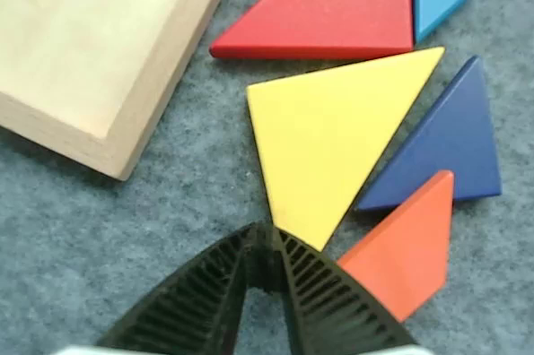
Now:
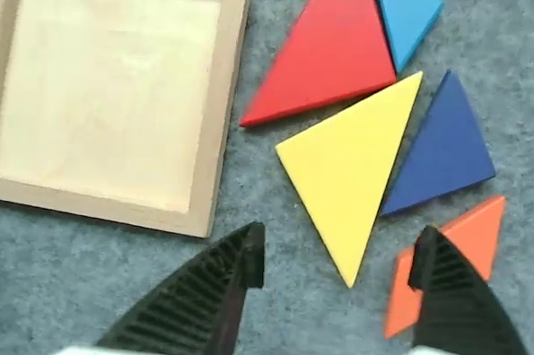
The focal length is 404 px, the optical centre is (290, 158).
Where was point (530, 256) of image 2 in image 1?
[512, 308]
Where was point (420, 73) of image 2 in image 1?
[442, 49]
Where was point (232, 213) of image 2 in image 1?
[165, 162]
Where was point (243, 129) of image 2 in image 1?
[212, 60]
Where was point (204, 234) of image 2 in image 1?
[117, 174]
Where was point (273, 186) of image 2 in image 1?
[228, 140]
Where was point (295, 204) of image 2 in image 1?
[249, 172]
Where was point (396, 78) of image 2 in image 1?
[412, 47]
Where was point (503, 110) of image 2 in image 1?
[518, 124]
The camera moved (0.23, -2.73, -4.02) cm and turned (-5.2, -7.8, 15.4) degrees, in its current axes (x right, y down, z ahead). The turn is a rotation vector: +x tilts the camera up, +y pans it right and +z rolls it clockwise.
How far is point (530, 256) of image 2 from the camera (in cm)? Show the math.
Same point in image 1: (512, 308)
Lens distortion: small
Without the rotation = (512, 308) rotated by (5.2, 7.8, -15.4) degrees = (613, 204)
Disparity in x = 613 - 530 = 83 px
Pixels from centre = 613 - 290 = 323 px
Depth = (focal length * move right - pixels from centre * move ahead) / disparity = (404 * 0.23 - 323 * (-4.02)) / 83 = (92.92 - (-1298.46)) / 83 = 1391.38 / 83 = 16.8 cm
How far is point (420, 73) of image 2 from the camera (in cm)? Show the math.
Same point in image 1: (442, 49)
Lens distortion: small
Without the rotation = (442, 49) rotated by (5.2, 7.8, -15.4) degrees = (471, -47)
Disparity in y = -47 - 73 = -120 px
Pixels from centre = -47 - 158 = -205 px
Depth = (focal length * move down - pixels from centre * move ahead) / disparity = (404 * (-2.73) - (-205) * (-4.02)) / (-120) = (-1102.92 - 824.1) / (-120) = -1927.02 / (-120) = 16.1 cm
